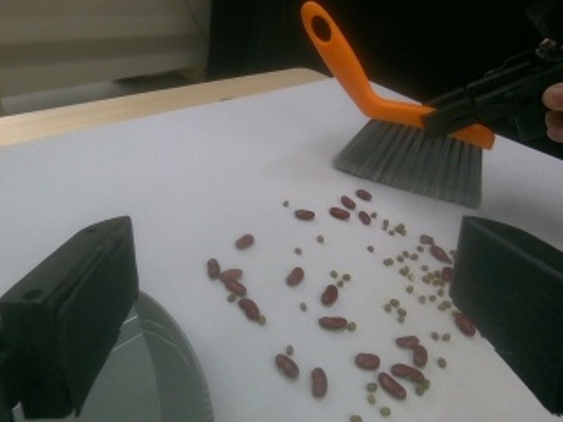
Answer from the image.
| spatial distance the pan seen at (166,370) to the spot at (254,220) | 6in |
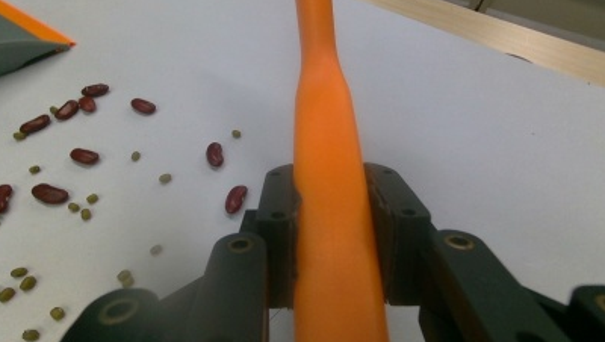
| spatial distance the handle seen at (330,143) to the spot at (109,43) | 9in |
